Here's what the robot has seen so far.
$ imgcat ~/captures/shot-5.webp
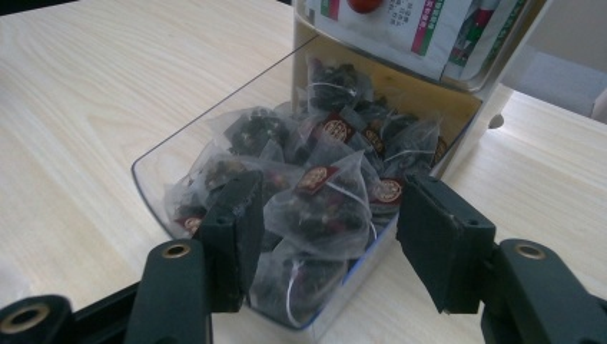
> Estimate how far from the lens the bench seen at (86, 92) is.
0.300 meters
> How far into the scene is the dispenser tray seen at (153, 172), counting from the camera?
0.166 meters
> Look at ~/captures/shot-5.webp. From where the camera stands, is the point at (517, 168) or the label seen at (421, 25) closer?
the label seen at (421, 25)
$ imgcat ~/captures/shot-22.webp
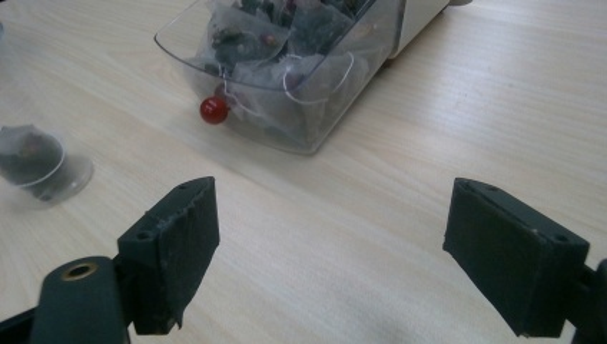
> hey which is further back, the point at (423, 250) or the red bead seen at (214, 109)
the red bead seen at (214, 109)
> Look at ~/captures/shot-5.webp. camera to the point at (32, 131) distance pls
0.259 meters
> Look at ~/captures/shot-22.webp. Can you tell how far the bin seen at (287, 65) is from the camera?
0.178 meters
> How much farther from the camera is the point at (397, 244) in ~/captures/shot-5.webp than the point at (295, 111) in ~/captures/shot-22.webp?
0.040 meters
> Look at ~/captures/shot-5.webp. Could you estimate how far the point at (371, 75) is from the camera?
0.201 meters
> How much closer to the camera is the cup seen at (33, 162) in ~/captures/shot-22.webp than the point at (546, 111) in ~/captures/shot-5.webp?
0.157 meters
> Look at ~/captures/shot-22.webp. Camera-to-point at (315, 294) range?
0.152 meters
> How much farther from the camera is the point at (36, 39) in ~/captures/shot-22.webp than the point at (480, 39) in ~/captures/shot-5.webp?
0.219 meters
